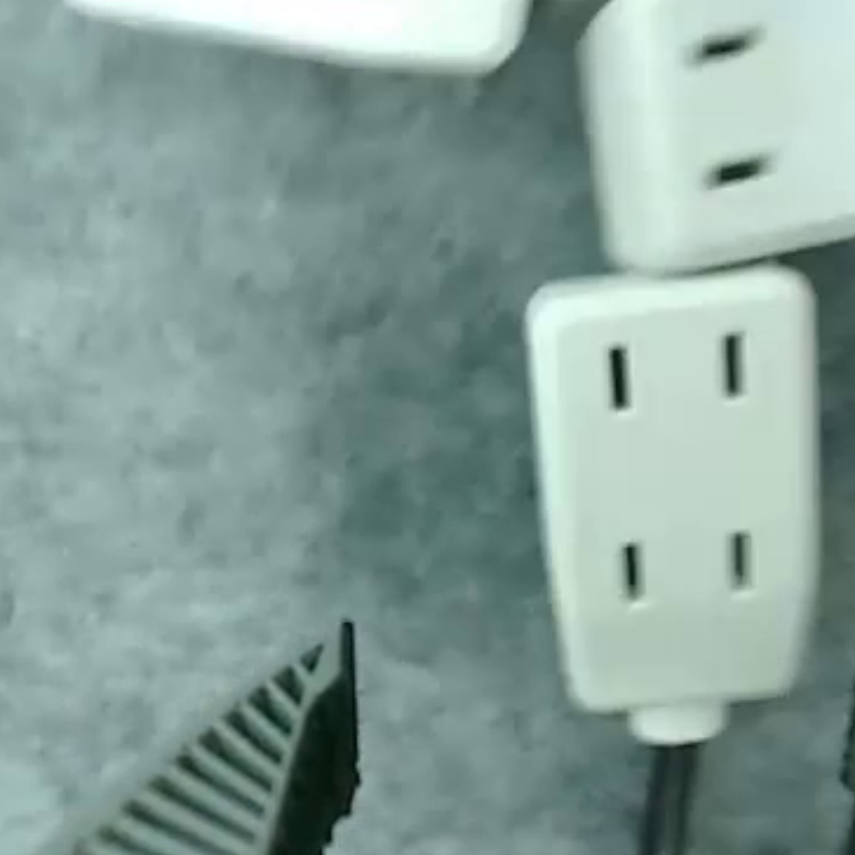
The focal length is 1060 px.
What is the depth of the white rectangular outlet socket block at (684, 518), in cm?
11.8
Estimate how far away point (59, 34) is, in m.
0.13
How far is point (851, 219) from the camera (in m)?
0.11
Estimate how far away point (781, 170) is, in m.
0.11
